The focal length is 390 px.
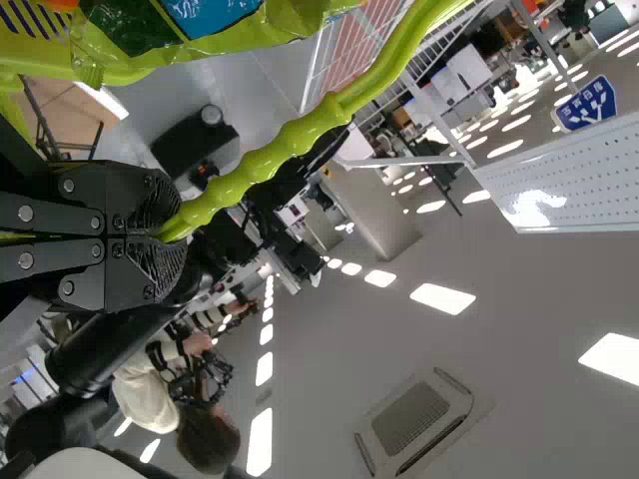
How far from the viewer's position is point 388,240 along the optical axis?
630.7 centimetres
